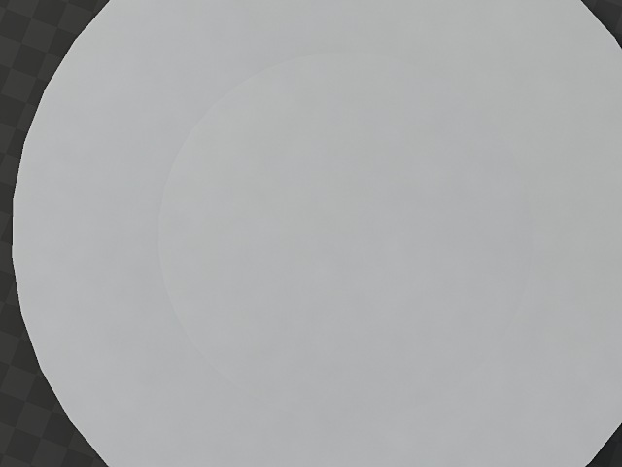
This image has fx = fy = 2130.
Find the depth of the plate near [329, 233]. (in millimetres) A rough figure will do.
around 701 millimetres
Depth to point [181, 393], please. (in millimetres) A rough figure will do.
around 686 millimetres
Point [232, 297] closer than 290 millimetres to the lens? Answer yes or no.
no
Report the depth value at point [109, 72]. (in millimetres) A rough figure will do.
around 699 millimetres
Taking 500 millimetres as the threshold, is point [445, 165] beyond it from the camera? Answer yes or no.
yes
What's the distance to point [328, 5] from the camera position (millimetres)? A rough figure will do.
around 709 millimetres
